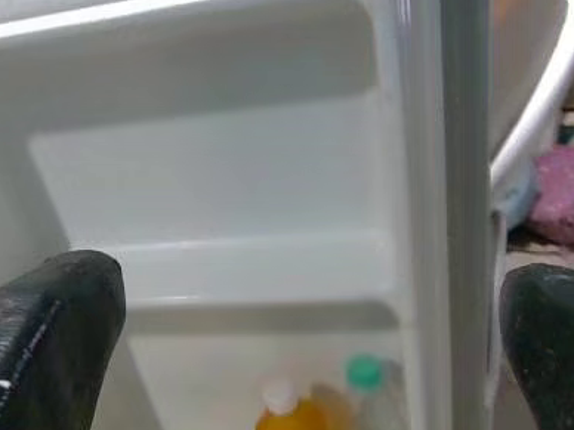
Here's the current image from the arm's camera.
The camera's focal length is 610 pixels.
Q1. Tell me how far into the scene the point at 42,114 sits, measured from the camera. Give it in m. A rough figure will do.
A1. 0.45 m.

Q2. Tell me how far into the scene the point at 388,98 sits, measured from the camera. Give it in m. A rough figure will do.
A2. 0.32 m.

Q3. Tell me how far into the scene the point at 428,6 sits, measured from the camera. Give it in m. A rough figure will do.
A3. 0.35 m.

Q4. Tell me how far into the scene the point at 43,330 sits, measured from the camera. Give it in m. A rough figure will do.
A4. 0.07 m.

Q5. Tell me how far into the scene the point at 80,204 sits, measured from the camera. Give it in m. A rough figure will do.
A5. 0.49 m.

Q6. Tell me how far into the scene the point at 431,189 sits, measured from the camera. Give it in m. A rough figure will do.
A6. 0.39 m.

